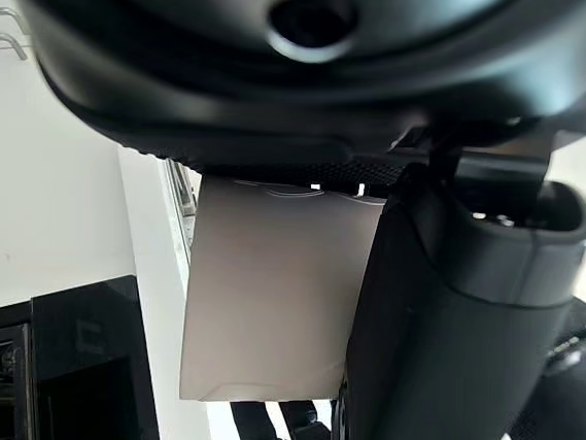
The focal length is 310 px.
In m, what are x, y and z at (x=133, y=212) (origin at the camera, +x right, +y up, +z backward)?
(-0.167, 0.006, -0.347)

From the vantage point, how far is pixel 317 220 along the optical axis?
0.100m

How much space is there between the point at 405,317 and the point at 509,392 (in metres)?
0.026

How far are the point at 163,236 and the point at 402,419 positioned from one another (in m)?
0.317

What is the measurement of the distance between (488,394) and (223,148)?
74 mm

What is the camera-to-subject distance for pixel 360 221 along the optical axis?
100mm

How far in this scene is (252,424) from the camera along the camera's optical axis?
134 millimetres

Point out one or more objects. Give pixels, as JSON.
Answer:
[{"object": "cup wall", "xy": [275, 292]}]

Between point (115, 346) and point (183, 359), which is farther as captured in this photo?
point (115, 346)

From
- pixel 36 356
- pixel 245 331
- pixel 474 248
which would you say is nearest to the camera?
pixel 474 248

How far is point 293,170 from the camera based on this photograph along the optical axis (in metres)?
0.088

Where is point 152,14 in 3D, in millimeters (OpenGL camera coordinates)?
(-19, 28, -47)

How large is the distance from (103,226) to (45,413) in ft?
0.612

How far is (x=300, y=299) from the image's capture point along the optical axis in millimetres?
98

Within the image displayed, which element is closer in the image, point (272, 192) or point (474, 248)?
point (474, 248)

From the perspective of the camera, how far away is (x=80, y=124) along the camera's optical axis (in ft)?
1.380

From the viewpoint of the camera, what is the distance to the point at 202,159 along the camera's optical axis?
7.3 centimetres

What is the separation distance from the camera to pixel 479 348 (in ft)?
0.185
